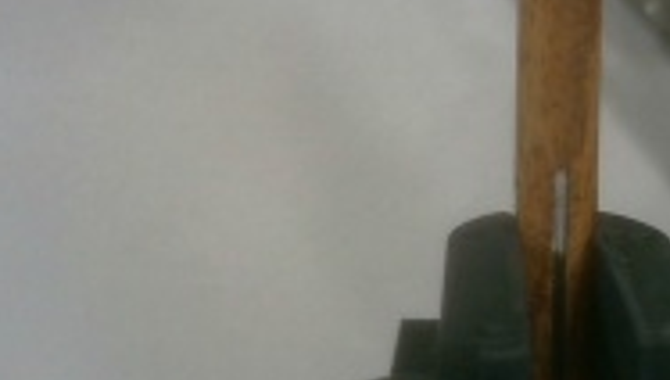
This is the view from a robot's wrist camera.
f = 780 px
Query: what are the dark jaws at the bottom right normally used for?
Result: gripping and holding objects
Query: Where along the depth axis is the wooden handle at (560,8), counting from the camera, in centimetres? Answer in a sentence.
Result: The camera is 7.8 centimetres from the wooden handle at (560,8).
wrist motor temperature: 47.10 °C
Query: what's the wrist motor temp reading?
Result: 47.10 °C
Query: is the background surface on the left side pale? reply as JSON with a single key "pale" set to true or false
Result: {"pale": true}
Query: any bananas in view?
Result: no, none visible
